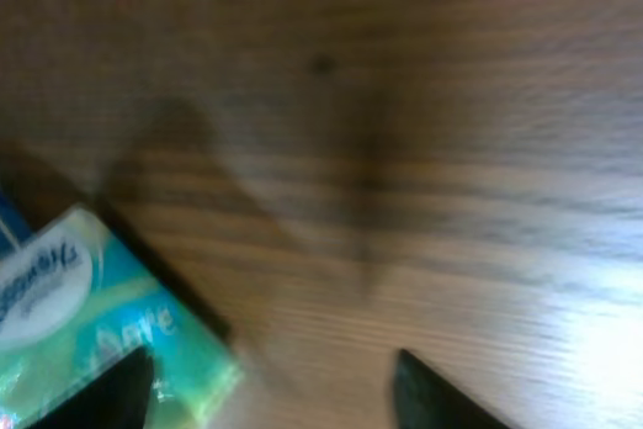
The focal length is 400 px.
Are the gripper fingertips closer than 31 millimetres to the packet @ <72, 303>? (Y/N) N.
